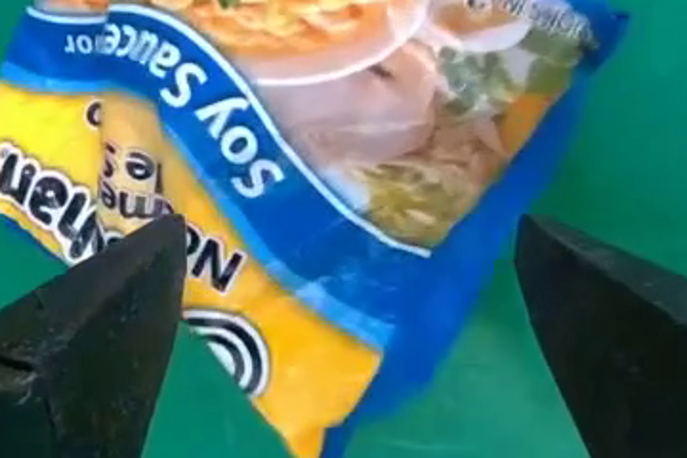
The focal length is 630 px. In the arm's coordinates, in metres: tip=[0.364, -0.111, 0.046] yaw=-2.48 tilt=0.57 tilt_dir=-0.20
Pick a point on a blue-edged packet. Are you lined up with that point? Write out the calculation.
Blue-edged packet: pixel (271, 128)
Going straight down, the gripper lands at: (390, 241)
Offset right in the image ~ -0.019 m
Offset up in the image ~ 0.021 m
Image right, in the arm's axes = (cos(yaw), sin(yaw)) = (cos(-2.48), sin(-2.48)) = (-0.789, -0.614)
Image up, in the arm's axes = (-sin(yaw), cos(yaw)) = (0.614, -0.789)
Move = offset right * image right + offset up * image up = -0.019 * (-0.789, -0.614) + 0.021 * (0.614, -0.789) = (0.028, -0.005) m
Goal = tip + move = (0.364, -0.111) + (0.028, -0.005) = (0.392, -0.116) m
Length of the move = sqrt(0.028**2 + (-0.005)**2) = 0.028 m
Lined up (within 0.02 m)? 0.028 >= 0.02, so no
